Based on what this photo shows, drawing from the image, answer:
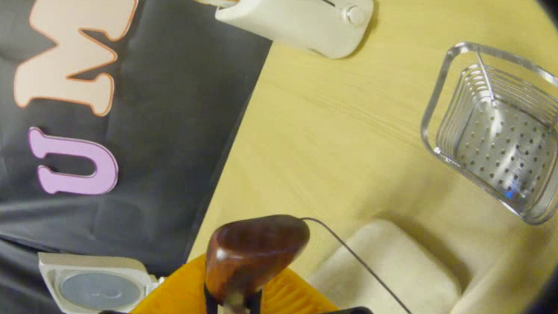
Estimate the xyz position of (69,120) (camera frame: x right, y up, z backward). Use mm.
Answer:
(-547, 112, -452)

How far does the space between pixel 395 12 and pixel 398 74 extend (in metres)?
0.108

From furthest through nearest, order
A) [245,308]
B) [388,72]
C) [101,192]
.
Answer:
1. [101,192]
2. [388,72]
3. [245,308]

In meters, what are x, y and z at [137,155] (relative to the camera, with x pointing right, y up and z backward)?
(-0.396, 0.005, -0.600)

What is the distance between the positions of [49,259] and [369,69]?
1.950 feet

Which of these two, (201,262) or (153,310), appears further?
(201,262)

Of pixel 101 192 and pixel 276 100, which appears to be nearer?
pixel 276 100

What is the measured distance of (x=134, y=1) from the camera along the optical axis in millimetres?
366

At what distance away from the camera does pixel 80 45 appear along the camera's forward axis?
36.3 centimetres

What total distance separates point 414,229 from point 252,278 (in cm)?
19.4

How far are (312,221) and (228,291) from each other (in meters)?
0.255

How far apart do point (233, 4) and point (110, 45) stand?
0.371m

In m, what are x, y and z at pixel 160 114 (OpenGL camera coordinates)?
(-0.304, 0.129, -0.567)

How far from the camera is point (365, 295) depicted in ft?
0.631

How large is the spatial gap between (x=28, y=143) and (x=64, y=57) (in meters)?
0.334

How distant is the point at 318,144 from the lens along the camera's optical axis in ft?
1.146

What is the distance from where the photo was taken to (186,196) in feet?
2.454

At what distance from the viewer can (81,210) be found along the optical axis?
614 millimetres

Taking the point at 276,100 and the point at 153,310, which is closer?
the point at 153,310

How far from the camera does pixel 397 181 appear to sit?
240 mm

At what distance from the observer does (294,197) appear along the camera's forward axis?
0.372 metres

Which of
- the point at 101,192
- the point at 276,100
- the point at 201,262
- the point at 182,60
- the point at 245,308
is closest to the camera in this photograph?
the point at 245,308

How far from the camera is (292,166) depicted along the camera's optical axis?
15.33 inches
